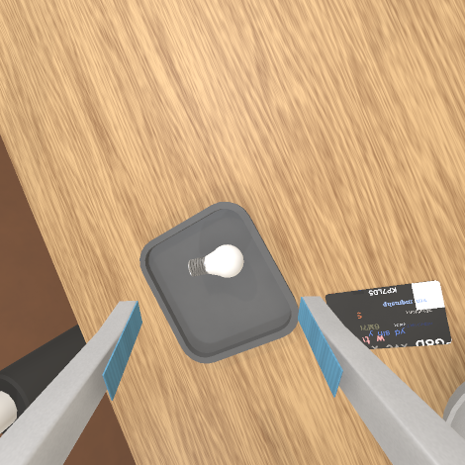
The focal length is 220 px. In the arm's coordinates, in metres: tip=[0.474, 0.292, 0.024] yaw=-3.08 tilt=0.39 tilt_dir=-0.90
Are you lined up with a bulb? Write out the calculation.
Bulb: pixel (218, 262)
Where the gripper would land: (237, 271)
Error right in the picture ≈ -0.015 m
Error up in the picture ≈ 0.009 m
Picture right, in the arm's axes = (cos(yaw), sin(yaw)) = (cos(-3.08), sin(-3.08)) = (-0.998, -0.062)
Picture up, in the arm's axes = (-sin(yaw), cos(yaw)) = (0.062, -0.998)
Move = error right × picture right + error up × picture up = -0.015 × (-0.998, -0.062) + 0.009 × (0.062, -0.998) = (0.016, -0.008) m
Goal = tip + move = (0.474, 0.292) + (0.016, -0.008) = (0.490, 0.284) m
Length of the move = √(0.016² + (-0.008)²) = 0.018 m
Lined up (within 0.02 m)? 0.018 < 0.02, so yes
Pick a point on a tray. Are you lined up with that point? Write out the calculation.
Tray: pixel (216, 301)
Where the gripper would land: (237, 271)
Error right in the picture ≈ -0.025 m
Error up in the picture ≈ -0.039 m
Picture right, in the arm's axes = (cos(yaw), sin(yaw)) = (cos(-3.08), sin(-3.08)) = (-0.998, -0.062)
Picture up, in the arm's axes = (-sin(yaw), cos(yaw)) = (0.062, -0.998)
Move = error right × picture right + error up × picture up = -0.025 × (-0.998, -0.062) + (-0.039) × (0.062, -0.998) = (0.023, 0.040) m
Goal = tip + move = (0.474, 0.292) + (0.023, 0.040) = (0.497, 0.332) m
Length of the move = √(0.023² + 0.040²) = 0.046 m
Lined up (within 0.02 m)? 0.046 ≥ 0.02, so no
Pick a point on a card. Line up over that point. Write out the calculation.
Card: pixel (394, 315)
Where the gripper would land: (237, 271)
Error right in the picture ≈ 0.130 m
Error up in the picture ≈ -0.040 m
Picture right, in the arm's axes = (cos(yaw), sin(yaw)) = (cos(-3.08), sin(-3.08)) = (-0.998, -0.062)
Picture up, in the arm's axes = (-sin(yaw), cos(yaw)) = (0.062, -0.998)
Move = error right × picture right + error up × picture up = 0.130 × (-0.998, -0.062) + (-0.040) × (0.062, -0.998) = (-0.132, 0.032) m
Goal = tip + move = (0.474, 0.292) + (-0.132, 0.032) = (0.342, 0.324) m
Length of the move = √((-0.132)² + 0.032²) = 0.136 m
Already lined up (within 0.02 m)? 0.136 ≥ 0.02, so no
